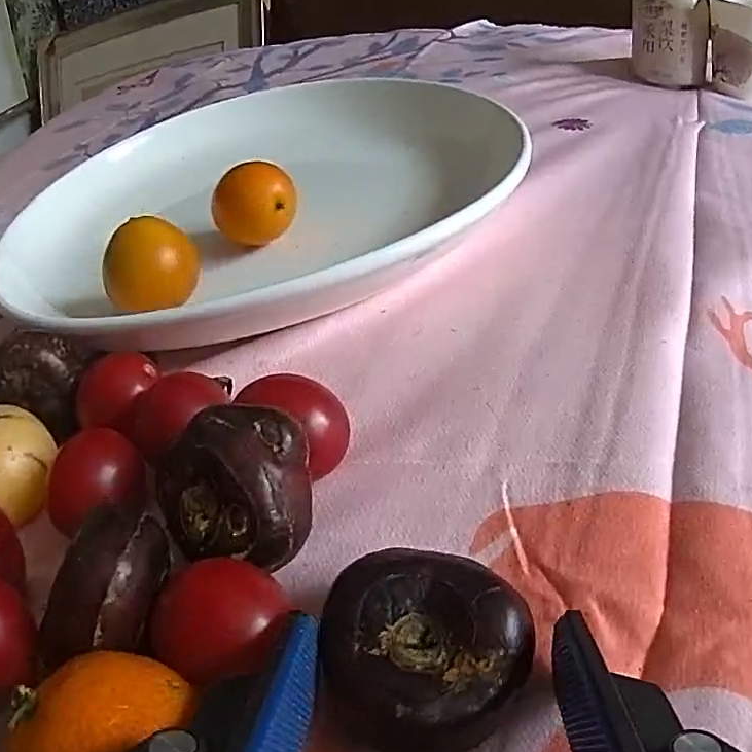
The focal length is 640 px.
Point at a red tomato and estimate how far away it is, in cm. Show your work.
Location: (306, 400)
Endpoints: (265, 376), (343, 457)
Apparent size = √((343 − 265)² + (457 − 376)²) = 112 px
Physical size ≈ 3.0 cm
Distance from the camera = focal length × physical size ÷ apparent size = 640 × 3.0 ÷ 112 = 17.1 cm
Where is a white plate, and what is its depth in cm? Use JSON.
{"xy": [396, 168], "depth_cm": 29.8}
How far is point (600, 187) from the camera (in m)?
0.28
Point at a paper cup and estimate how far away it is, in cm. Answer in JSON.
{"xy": [745, 29], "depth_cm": 35.7}
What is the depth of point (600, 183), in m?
0.29
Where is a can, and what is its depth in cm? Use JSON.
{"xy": [671, 14], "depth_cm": 37.9}
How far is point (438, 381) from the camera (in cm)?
19.5
